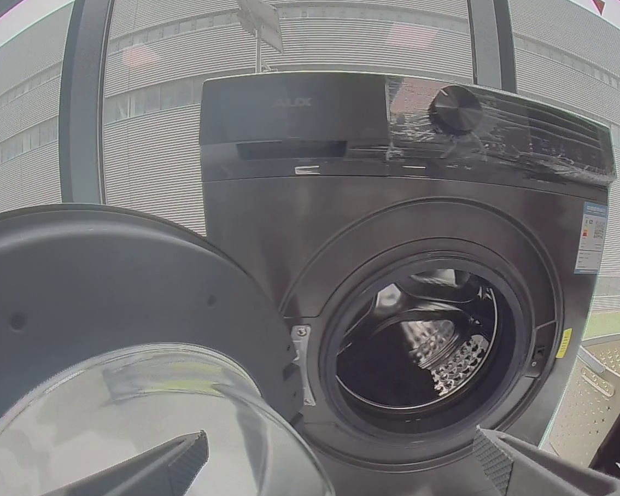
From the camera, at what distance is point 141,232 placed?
0.534 ft

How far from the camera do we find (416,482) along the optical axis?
393 millimetres

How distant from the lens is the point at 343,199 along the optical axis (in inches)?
12.60

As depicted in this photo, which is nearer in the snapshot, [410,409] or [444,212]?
[444,212]

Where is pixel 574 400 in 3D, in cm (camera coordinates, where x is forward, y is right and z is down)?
(50.4, 71.8, 38.9)

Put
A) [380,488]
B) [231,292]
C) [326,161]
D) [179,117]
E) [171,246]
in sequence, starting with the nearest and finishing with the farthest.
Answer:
[171,246] < [231,292] < [326,161] < [380,488] < [179,117]

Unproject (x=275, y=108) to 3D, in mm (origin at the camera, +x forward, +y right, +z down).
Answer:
(302, -39, -154)

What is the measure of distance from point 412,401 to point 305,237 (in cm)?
41.9

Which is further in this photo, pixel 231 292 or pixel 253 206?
pixel 253 206

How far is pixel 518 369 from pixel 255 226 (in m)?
0.450

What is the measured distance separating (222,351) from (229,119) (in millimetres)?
243

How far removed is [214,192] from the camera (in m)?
0.324

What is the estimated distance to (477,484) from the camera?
1.302 ft

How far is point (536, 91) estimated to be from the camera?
866mm

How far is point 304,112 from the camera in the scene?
0.988 feet

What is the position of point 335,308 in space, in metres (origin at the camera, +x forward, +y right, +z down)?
(0.351, 0.032, 0.075)

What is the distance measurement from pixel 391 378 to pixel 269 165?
0.520m

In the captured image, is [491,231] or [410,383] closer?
[491,231]

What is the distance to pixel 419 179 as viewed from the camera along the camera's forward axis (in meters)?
0.311

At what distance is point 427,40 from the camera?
86.3 cm

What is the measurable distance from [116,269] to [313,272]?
0.227 metres

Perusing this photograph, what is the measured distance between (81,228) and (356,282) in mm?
285

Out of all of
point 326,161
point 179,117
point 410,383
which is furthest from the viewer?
point 179,117
